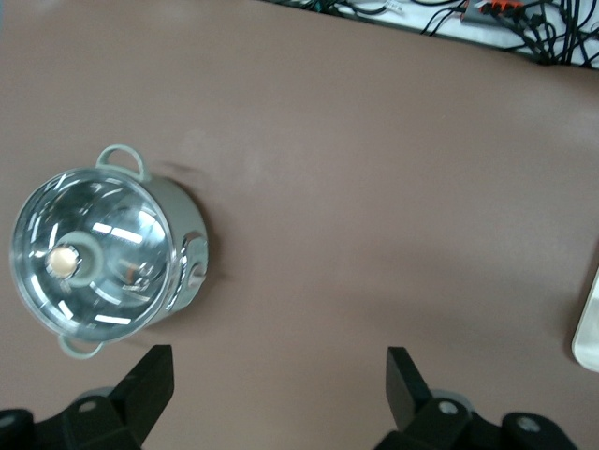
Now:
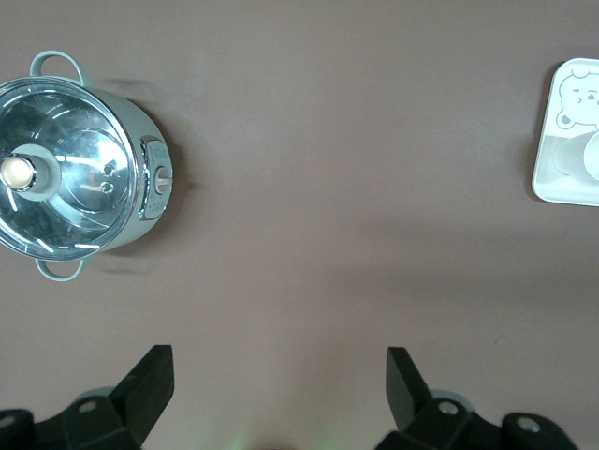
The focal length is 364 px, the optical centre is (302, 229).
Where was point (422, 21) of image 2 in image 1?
[479, 161]
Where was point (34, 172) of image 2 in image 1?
[78, 261]
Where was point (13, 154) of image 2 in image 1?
[61, 242]
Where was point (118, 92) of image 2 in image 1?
[172, 175]
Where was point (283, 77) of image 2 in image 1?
[331, 190]
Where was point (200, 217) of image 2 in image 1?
[225, 308]
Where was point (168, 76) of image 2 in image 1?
[221, 169]
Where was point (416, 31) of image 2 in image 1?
[471, 170]
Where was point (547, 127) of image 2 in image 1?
[596, 288]
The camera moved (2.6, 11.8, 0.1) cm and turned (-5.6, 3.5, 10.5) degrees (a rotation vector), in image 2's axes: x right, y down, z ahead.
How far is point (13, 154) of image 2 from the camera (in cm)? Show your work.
Match in image 1: (61, 242)
Lens distortion: small
Corrected for the turn = (61, 242) rotated by (5.6, -3.5, -10.5) degrees = (32, 254)
Parallax in y = 254 − 154 = 100 px
Pixels from centre = 254 − 229 = 25 px
Depth = (focal length × move down − pixels from centre × move ahead) / parallax = (364 × 11.8 − 25 × 0.1) / 100 = (4295.2 − 2.5) / 100 = 4292.7 / 100 = 42.9 cm
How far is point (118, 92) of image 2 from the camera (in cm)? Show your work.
Match in image 1: (172, 175)
Lens distortion: small
Corrected for the turn = (172, 175) rotated by (5.6, -3.5, -10.5) degrees = (133, 164)
Parallax in y = 164 − 92 = 72 px
Pixels from centre = 164 − 229 = -65 px
Depth = (focal length × move down − pixels from centre × move ahead) / parallax = (364 × 11.8 − (-65) × 0.1) / 72 = (4295.2 − (-6.5)) / 72 = 4301.7 / 72 = 59.7 cm
